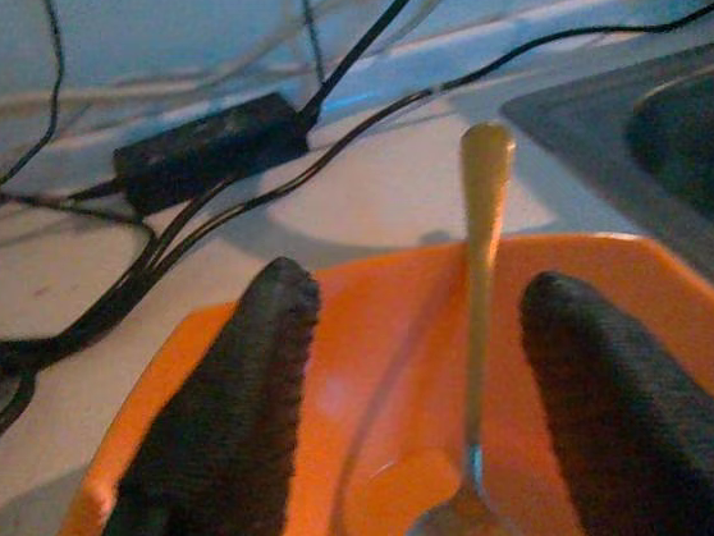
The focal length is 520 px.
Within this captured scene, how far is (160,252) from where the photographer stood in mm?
319

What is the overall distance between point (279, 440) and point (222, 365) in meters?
0.013

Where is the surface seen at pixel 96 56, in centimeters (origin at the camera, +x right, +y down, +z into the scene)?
(-17.4, -14.1, 34.3)

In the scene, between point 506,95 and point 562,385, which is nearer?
point 562,385

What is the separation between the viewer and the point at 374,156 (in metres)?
0.364

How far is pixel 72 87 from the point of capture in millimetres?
352

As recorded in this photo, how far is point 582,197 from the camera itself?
0.976 feet

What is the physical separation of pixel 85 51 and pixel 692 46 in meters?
0.458

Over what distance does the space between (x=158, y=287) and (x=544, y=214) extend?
8.96 inches

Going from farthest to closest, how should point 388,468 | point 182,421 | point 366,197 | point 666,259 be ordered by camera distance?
point 366,197 > point 388,468 > point 666,259 > point 182,421

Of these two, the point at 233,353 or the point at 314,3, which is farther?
the point at 314,3

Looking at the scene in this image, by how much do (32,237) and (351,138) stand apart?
9.18 inches

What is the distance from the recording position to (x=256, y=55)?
14.47 inches

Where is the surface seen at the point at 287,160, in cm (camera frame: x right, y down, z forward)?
(-5.1, -7.8, 37.4)

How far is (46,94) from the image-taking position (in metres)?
0.350

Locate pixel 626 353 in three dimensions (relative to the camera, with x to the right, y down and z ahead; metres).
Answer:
(0.038, 0.012, 0.071)

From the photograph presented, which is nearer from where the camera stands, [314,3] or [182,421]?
[182,421]

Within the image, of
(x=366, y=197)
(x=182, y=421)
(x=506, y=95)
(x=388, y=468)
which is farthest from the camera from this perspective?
(x=506, y=95)

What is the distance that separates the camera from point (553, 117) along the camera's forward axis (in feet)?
1.191

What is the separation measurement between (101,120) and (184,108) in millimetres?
58

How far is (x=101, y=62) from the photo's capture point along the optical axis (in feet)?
1.137

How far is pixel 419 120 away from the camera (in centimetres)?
38.9

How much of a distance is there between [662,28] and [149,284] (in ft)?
1.477
